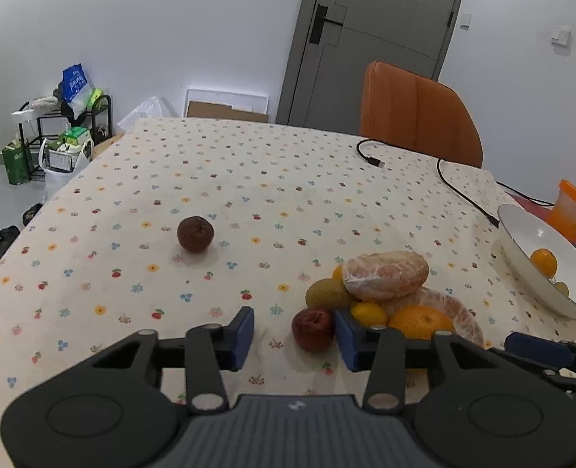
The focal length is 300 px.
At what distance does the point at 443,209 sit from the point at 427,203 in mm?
24

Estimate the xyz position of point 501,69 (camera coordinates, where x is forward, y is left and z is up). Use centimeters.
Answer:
(97.8, -98.7, 77.9)

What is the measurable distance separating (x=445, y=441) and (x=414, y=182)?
40.3 cm

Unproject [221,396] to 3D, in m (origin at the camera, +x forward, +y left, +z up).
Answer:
(0.061, 0.016, -0.037)

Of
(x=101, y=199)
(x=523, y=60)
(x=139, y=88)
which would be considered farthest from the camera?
(x=139, y=88)

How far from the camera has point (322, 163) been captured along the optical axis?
1.255 feet

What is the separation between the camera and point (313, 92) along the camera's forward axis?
1.54m

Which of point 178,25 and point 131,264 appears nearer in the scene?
point 131,264

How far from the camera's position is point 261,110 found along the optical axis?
1574 mm

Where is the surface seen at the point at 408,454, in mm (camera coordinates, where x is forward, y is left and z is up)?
(40, -21, -40)

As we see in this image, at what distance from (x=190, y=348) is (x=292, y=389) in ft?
0.26

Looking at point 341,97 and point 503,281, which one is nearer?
point 503,281

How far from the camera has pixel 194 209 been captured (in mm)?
250

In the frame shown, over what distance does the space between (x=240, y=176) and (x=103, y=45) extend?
169.0cm

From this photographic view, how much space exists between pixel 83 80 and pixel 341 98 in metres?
1.51

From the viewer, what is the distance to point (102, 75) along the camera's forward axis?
132.1 cm

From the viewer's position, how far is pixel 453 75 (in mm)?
1345

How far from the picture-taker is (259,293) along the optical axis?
191mm

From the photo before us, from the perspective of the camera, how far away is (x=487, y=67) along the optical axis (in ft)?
3.51

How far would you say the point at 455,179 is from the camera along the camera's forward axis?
0.46 metres

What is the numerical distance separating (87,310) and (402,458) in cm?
17.9

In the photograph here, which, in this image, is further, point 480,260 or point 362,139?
point 362,139

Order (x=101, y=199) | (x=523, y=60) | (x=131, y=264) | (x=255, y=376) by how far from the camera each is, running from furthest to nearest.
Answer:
1. (x=523, y=60)
2. (x=101, y=199)
3. (x=131, y=264)
4. (x=255, y=376)
